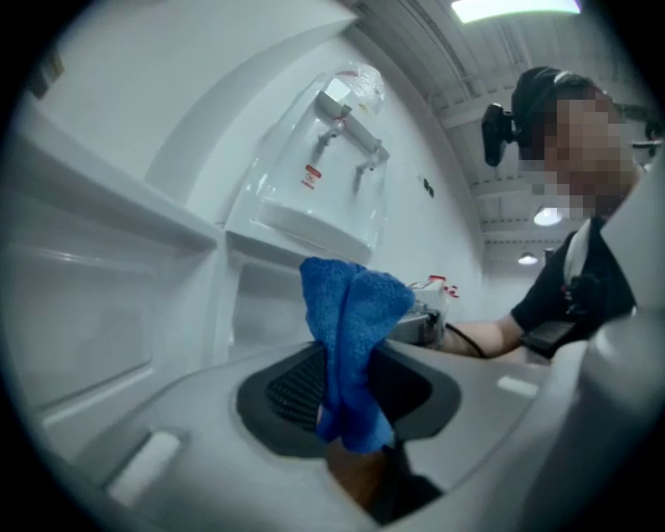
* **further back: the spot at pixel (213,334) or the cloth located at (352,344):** spot at pixel (213,334)
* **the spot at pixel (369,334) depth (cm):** 9
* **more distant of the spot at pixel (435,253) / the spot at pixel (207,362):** spot at pixel (435,253)
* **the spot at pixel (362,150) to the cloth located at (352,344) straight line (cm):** 43
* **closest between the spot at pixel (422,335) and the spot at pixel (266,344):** spot at pixel (422,335)
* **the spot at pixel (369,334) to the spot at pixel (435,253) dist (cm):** 141
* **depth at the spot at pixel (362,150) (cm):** 34
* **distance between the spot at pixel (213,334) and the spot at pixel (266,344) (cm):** 22
